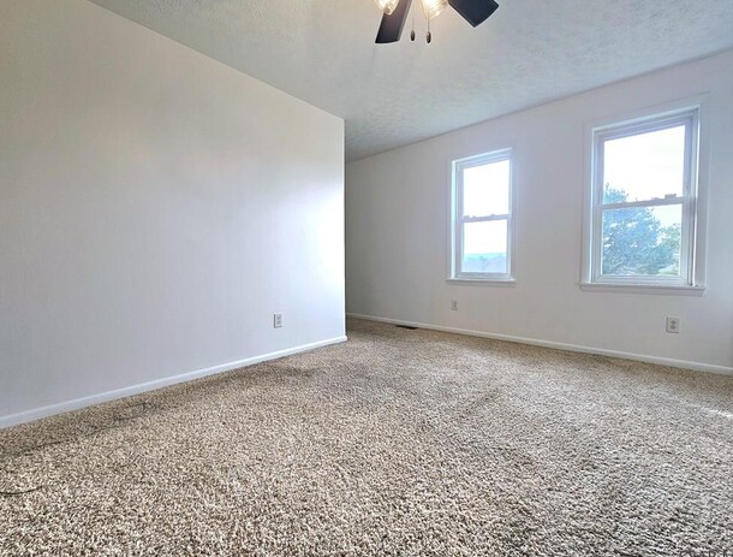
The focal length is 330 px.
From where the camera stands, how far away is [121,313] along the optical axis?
2045mm

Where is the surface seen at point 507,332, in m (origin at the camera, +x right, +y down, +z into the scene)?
(1.48, 0.56, 3.45)

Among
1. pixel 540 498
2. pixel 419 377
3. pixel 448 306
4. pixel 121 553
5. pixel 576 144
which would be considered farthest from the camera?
pixel 448 306

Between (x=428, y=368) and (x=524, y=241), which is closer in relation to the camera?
(x=428, y=368)

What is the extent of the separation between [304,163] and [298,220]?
0.54 metres

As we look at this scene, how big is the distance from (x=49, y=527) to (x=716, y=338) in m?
3.78

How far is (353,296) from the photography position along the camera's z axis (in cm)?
506

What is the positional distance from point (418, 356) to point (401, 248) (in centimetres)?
184

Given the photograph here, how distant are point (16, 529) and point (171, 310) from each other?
1363mm

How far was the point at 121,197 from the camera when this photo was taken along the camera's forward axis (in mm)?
2032

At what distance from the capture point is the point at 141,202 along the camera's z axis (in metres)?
2.11

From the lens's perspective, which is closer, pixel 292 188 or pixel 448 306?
pixel 292 188

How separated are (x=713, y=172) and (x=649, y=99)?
74 centimetres

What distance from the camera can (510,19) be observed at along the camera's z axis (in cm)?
198

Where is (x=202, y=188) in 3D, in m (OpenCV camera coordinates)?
(-1.18, -0.65, 2.39)

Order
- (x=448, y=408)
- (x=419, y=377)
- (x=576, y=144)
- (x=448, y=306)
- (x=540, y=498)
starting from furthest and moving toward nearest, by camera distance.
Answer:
(x=448, y=306), (x=576, y=144), (x=419, y=377), (x=448, y=408), (x=540, y=498)

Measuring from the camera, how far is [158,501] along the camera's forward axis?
1151mm

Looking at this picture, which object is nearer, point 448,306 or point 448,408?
point 448,408

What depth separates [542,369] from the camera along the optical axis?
2.51m

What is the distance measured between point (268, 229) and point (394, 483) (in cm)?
217

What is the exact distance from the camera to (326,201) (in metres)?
3.32

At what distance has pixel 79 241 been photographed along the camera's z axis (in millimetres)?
1891

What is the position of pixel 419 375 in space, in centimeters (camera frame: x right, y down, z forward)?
(39, 70, 240)
